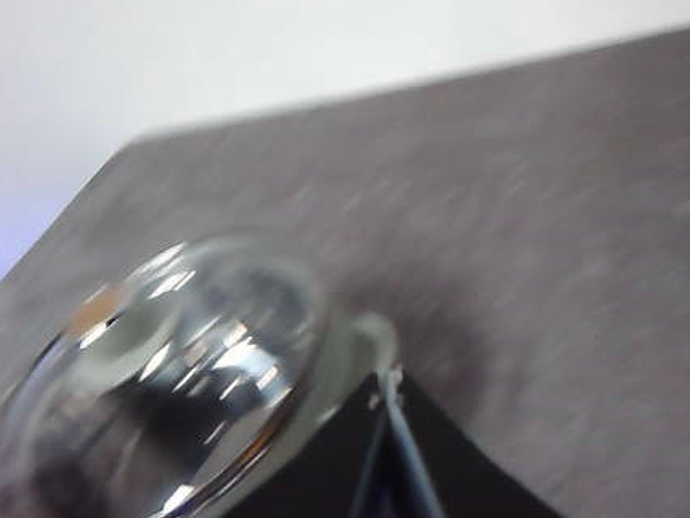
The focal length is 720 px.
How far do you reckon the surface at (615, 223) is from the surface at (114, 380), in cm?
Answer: 38.2
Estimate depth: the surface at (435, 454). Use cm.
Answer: 9.7
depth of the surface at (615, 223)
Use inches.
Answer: 22.0
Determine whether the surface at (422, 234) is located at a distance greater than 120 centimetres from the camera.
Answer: no
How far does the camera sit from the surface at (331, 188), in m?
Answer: 0.784
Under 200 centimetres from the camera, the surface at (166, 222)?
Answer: yes
